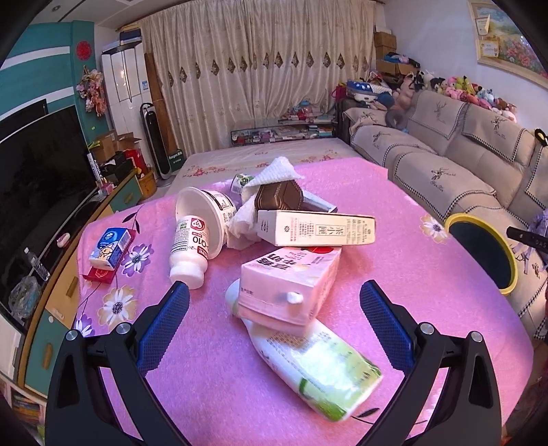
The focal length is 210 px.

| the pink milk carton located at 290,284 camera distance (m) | 0.11 |
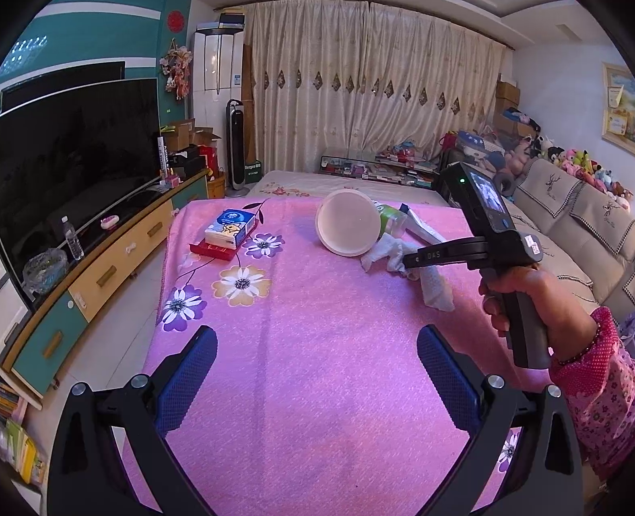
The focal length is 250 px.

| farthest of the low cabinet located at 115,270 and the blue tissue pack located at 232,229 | low cabinet |
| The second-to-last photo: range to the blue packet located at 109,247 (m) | 0.25 |
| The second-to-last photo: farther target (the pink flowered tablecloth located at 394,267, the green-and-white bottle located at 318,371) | pink flowered tablecloth |
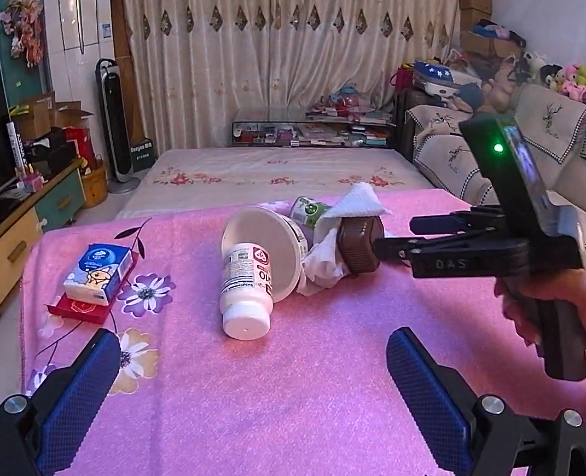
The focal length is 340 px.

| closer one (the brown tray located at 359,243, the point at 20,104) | brown tray located at 359,243 |
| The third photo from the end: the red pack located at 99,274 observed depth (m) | 0.24 |
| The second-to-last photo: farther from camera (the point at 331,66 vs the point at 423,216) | point at 331,66 |
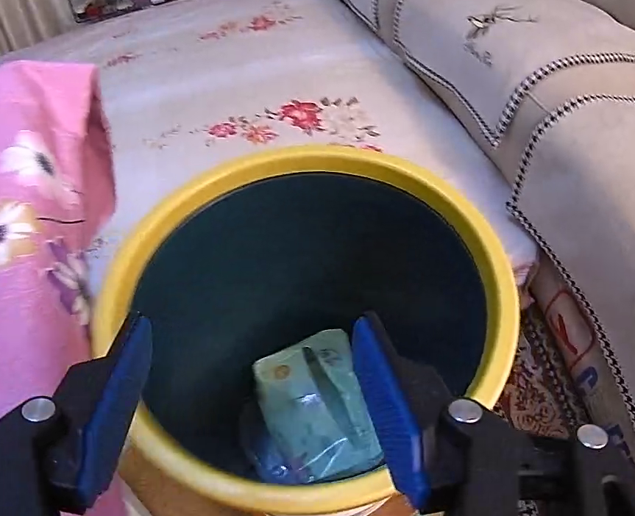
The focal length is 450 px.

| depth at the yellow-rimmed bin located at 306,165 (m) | 0.31 |
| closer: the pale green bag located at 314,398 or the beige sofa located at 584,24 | pale green bag |
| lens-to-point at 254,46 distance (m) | 1.45 |
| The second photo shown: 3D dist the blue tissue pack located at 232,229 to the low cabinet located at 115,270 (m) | 1.19 |
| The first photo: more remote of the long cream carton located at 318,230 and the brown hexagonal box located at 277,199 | brown hexagonal box |
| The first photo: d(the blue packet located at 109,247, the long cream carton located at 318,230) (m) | 0.30 |
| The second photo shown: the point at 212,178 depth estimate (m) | 2.04 |
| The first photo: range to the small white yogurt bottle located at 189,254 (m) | 0.21 |
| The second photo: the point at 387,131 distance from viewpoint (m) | 2.49 |
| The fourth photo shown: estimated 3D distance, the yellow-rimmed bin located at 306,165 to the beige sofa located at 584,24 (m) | 0.94 |
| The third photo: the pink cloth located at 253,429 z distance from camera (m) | 0.21 |
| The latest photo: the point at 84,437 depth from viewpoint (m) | 0.07 |
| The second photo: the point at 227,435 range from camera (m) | 0.15 |
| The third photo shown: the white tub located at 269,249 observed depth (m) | 0.31 |
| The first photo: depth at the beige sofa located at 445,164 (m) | 0.98 |
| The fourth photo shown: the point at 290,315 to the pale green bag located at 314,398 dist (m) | 0.08 |
